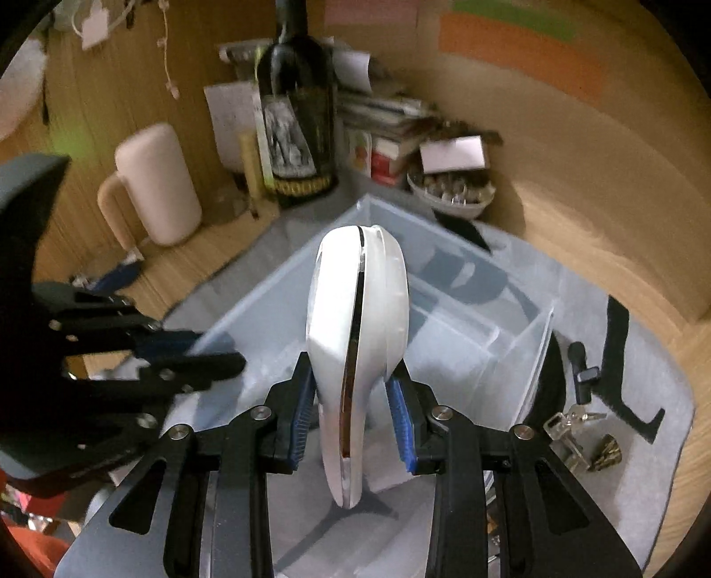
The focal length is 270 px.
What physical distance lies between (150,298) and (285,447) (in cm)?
28.4

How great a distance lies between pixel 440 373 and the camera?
0.198 metres

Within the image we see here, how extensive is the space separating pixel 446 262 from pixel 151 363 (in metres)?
0.197

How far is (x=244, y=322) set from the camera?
152mm

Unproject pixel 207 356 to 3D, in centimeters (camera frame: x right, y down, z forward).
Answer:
(-7.2, 3.1, 12.4)

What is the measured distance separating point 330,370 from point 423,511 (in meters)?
0.136

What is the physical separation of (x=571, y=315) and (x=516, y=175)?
0.187 meters

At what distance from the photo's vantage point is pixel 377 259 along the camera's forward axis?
0.087 m

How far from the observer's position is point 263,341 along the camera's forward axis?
0.595 ft

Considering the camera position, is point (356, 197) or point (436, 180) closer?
point (436, 180)

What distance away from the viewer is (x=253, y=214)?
0.334 metres

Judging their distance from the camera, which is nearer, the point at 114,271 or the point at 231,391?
the point at 231,391

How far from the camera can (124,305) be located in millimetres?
119

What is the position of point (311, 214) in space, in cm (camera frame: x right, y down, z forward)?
(-4.0, -8.7, 28.6)

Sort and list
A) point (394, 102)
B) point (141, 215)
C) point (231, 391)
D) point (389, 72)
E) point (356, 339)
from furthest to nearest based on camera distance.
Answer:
point (389, 72) → point (141, 215) → point (394, 102) → point (231, 391) → point (356, 339)

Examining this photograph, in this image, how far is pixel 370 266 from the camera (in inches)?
3.38

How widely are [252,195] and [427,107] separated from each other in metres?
0.262

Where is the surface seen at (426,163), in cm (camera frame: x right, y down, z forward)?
(8.8, -14.9, 27.7)

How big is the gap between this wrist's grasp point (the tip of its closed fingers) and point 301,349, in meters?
0.092

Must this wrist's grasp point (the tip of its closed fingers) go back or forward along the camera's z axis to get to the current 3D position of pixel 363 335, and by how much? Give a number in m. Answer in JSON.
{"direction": "back", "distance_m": 0.039}

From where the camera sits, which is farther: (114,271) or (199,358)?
(114,271)

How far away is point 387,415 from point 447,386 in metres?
0.052

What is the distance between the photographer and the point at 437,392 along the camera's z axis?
0.189m

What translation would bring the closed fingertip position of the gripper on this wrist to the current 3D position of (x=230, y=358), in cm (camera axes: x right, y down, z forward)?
(-6.4, -0.3, 0.5)

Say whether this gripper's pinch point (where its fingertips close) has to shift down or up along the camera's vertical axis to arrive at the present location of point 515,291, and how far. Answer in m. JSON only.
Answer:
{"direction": "up", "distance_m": 0.039}

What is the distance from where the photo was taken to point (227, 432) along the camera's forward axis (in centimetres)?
6.8

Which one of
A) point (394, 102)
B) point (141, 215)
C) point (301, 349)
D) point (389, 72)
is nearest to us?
point (301, 349)
